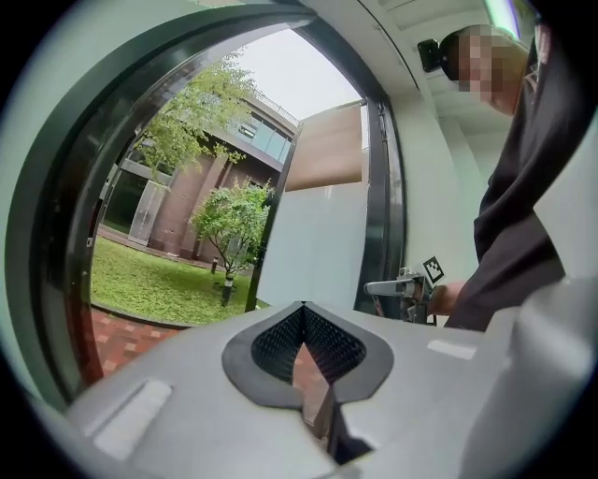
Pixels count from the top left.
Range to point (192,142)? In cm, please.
~241 centimetres
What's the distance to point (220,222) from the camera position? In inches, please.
~112 inches
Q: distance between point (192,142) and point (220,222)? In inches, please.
~81 inches
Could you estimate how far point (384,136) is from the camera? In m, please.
~0.73 metres
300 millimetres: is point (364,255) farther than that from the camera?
yes
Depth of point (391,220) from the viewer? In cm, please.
~63 centimetres
